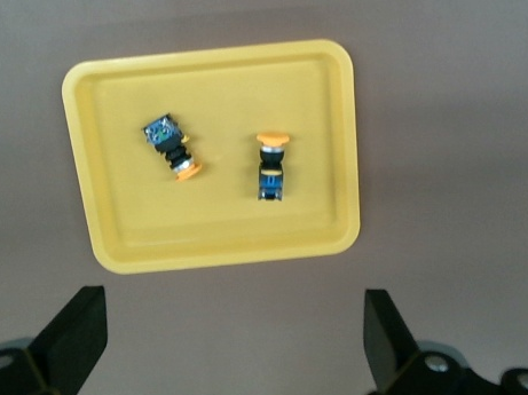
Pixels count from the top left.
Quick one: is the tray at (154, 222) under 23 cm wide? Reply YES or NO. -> NO
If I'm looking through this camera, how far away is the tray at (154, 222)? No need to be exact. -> Estimated at 57 cm.
